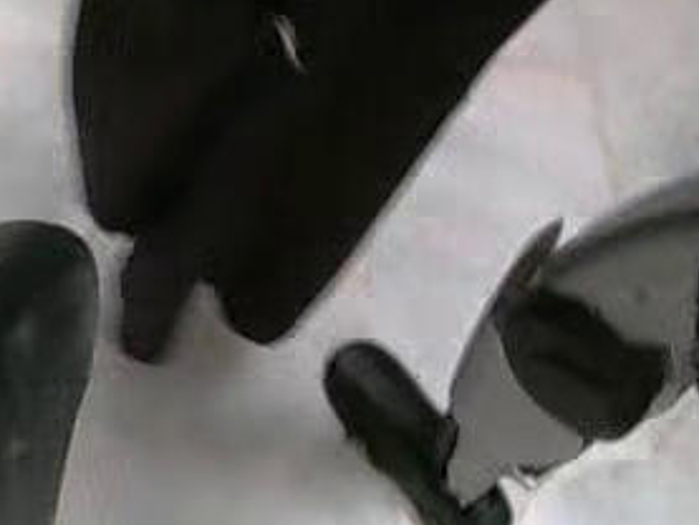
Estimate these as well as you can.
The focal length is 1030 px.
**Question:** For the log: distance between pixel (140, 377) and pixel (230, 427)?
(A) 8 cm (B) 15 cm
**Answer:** (A)

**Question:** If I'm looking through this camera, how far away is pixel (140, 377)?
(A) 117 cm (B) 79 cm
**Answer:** (B)

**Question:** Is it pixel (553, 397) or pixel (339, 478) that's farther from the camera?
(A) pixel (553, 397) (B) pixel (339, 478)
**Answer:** (B)

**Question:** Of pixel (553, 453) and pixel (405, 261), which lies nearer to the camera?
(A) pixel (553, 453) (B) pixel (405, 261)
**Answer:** (A)

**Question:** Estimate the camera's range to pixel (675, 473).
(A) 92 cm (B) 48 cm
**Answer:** (A)

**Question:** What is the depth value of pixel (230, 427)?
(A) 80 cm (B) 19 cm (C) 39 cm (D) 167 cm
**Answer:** (A)

